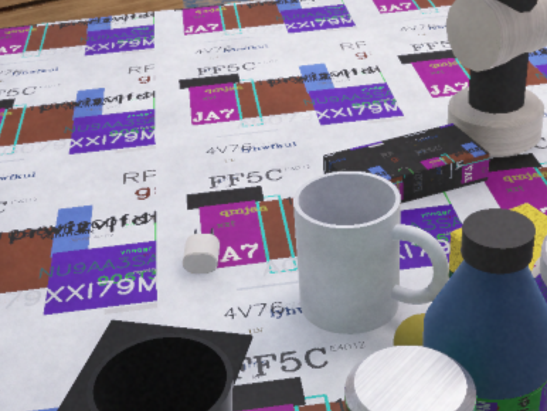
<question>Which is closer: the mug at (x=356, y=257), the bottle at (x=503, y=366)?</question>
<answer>the bottle</answer>
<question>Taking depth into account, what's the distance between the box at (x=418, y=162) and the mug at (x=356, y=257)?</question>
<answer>18.8cm</answer>
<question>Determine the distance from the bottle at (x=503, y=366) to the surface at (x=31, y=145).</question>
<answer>58.7cm</answer>
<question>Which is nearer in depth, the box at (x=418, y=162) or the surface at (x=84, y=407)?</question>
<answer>the surface at (x=84, y=407)</answer>
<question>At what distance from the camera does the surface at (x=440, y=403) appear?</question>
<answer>34.2cm</answer>
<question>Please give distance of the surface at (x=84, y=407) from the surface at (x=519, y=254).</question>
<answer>29.9cm</answer>
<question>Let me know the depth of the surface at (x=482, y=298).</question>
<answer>37.1cm</answer>
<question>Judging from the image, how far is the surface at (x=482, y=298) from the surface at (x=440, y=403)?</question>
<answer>5.3cm</answer>
